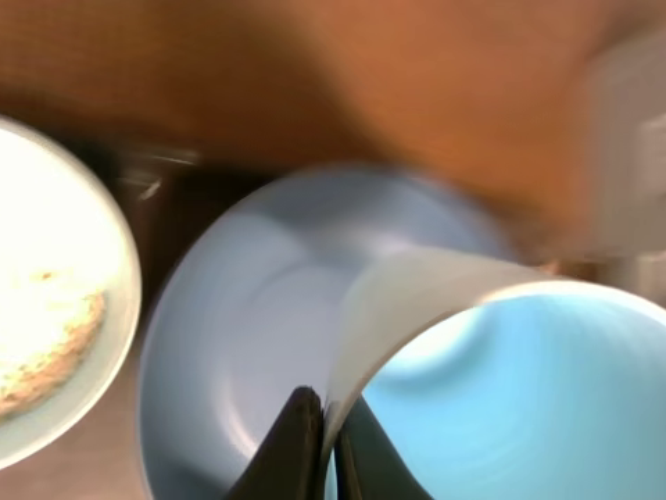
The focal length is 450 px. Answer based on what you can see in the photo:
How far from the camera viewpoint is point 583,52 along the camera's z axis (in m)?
0.352

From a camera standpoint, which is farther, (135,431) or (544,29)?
(544,29)

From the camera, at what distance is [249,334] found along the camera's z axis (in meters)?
0.226

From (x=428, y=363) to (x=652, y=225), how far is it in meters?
0.255

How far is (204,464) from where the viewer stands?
20.6cm

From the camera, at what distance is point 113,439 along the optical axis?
19.8cm

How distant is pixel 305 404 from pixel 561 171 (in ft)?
1.043

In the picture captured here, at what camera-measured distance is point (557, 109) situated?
336 millimetres

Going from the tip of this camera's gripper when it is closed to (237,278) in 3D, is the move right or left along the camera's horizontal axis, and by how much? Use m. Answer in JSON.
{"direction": "left", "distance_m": 0.044}

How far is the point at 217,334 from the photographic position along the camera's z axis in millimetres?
219

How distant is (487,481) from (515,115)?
26.6 cm

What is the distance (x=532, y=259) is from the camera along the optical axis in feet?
1.027

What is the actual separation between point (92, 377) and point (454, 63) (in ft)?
0.892

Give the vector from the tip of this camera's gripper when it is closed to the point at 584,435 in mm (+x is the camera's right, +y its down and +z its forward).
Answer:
(61, 9, 9)

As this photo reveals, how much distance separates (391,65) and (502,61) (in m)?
0.094

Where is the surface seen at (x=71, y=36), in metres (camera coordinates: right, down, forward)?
(-0.118, -0.096, 0.198)

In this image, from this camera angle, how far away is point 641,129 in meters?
0.323

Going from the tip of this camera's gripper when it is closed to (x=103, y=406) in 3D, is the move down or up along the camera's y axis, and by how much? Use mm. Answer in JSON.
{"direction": "down", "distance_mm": 36}

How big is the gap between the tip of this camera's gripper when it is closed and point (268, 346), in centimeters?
13.9

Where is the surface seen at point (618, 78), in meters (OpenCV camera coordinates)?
(0.215, -0.130, 0.343)

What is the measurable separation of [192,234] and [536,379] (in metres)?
0.163

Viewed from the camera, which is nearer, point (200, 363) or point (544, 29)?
point (200, 363)

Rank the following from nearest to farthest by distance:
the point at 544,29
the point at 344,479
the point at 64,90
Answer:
the point at 344,479, the point at 64,90, the point at 544,29

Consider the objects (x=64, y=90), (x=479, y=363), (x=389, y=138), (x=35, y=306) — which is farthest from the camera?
(x=389, y=138)

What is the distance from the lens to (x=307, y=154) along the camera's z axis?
0.809 feet

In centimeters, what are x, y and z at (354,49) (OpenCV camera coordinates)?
(1.2, -11.7, 26.2)

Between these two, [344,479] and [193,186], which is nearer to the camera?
[344,479]
